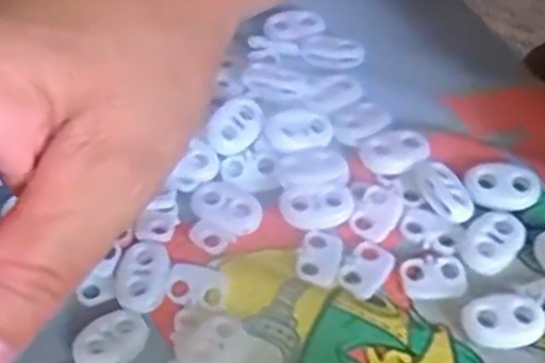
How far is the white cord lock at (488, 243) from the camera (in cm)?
23.3
